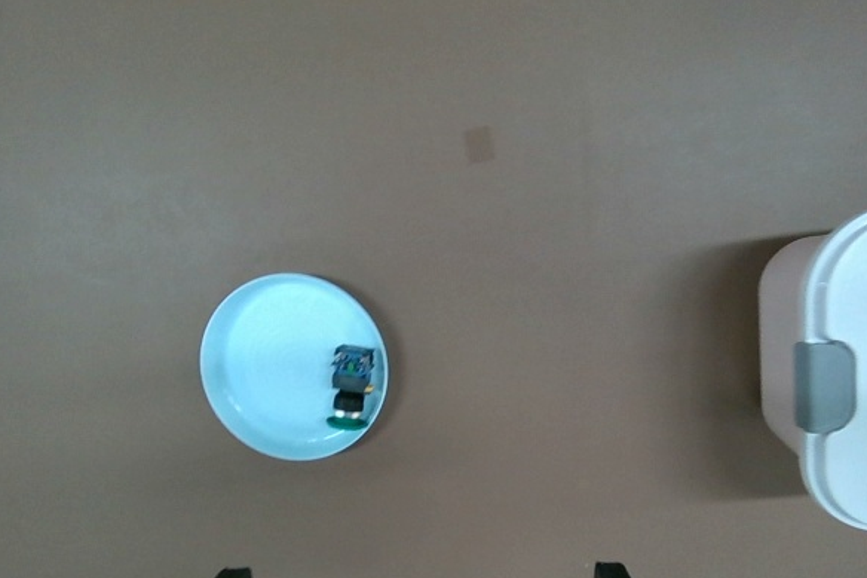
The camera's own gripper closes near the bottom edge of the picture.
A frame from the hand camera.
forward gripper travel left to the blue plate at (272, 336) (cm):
40.7
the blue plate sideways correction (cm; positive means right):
-17.8
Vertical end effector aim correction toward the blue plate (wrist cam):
up
